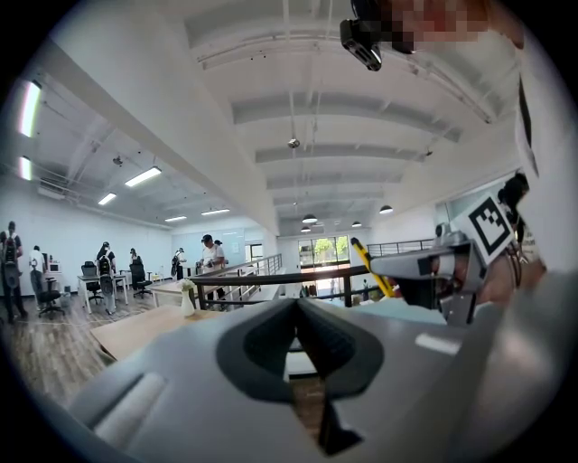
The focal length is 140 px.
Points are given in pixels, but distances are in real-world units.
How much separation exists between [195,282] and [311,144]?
3.754 metres

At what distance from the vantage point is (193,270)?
504.0cm

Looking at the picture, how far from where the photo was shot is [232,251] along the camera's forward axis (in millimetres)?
5494

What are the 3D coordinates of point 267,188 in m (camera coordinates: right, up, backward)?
(-0.892, 1.625, -4.917)

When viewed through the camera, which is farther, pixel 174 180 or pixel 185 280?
pixel 174 180

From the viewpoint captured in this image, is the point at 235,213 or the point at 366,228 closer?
the point at 235,213

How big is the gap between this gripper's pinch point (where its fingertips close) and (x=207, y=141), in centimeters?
204.3

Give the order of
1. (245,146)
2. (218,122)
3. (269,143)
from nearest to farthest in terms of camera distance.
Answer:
(218,122)
(245,146)
(269,143)

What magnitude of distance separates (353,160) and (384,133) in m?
1.310

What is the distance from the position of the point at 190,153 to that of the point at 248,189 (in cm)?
193.4

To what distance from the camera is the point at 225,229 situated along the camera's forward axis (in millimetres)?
5582

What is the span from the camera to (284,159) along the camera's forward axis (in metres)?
3.442

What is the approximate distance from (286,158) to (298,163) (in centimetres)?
65.0

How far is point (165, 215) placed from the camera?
16.616 feet

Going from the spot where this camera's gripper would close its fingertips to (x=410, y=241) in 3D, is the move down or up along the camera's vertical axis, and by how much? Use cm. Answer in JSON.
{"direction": "down", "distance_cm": 34.6}

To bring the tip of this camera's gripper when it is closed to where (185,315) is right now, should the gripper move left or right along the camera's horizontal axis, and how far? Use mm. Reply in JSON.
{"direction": "left", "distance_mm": 846}

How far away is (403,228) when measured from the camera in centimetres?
504.5

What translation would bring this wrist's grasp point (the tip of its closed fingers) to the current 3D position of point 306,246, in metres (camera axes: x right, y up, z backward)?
(0.707, -0.636, -6.406)

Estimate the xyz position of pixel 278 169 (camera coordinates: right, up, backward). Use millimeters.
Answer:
(-433, 2067, -4265)

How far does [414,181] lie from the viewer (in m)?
4.011

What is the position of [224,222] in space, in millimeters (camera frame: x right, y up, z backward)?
(-2936, 403, -5603)

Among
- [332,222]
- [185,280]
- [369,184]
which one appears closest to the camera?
[185,280]

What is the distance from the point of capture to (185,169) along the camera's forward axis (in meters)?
1.180

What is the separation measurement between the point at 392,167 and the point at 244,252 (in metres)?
6.796

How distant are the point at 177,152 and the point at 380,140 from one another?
448.7 cm

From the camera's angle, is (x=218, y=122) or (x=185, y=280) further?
(x=218, y=122)

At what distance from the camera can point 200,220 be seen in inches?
215.61
